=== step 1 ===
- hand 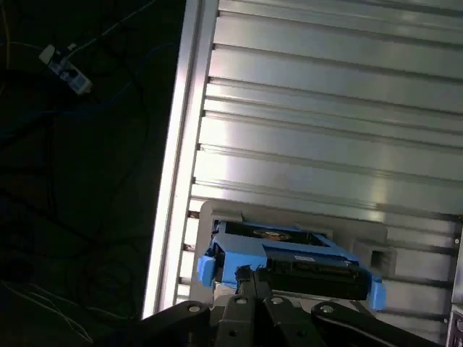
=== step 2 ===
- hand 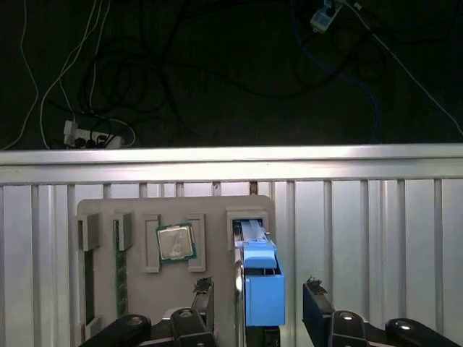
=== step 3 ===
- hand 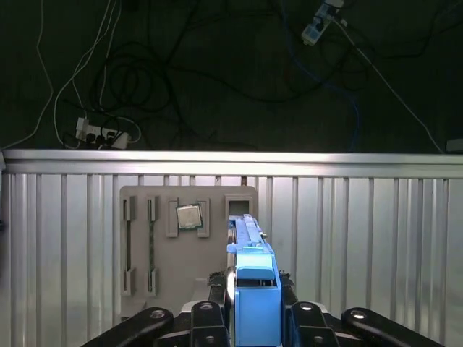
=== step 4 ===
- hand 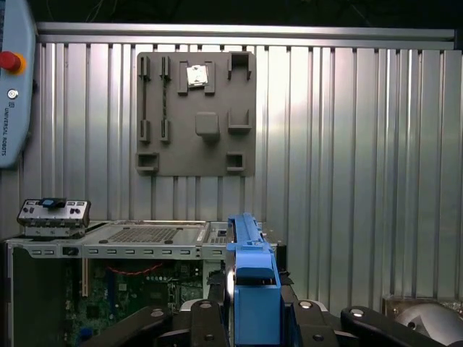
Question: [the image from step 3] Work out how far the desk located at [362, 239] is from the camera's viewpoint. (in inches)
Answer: 17.5

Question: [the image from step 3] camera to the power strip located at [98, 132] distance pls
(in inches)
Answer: 48.6

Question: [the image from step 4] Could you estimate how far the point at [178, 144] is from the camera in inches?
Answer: 19.8

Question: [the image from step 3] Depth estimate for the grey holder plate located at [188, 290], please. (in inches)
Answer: 17.2

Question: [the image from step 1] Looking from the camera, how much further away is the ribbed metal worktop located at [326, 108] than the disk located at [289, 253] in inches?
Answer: 5.1

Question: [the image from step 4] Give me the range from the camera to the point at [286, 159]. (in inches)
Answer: 20.2

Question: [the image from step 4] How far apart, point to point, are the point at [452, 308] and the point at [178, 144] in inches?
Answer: 22.3

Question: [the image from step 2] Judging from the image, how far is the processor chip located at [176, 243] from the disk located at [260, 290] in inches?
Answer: 6.2

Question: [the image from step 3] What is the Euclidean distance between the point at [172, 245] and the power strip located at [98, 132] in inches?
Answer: 38.7

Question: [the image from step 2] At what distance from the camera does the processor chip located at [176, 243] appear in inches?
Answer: 11.4

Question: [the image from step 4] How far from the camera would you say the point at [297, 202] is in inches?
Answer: 20.2

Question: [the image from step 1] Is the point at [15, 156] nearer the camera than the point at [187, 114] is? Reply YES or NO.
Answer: NO

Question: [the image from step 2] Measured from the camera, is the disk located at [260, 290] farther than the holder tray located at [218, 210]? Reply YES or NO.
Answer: NO

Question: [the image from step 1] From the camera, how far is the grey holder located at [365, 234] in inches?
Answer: 12.9

